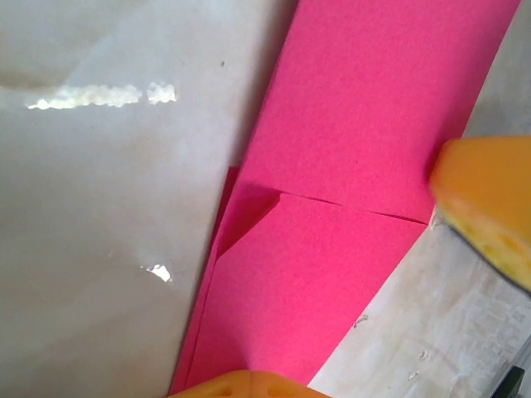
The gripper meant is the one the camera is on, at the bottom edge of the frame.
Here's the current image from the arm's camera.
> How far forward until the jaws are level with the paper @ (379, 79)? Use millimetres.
around 32 millimetres
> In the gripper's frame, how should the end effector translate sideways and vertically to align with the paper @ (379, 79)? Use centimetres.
right: 3.0 centimetres / up: 6.5 centimetres
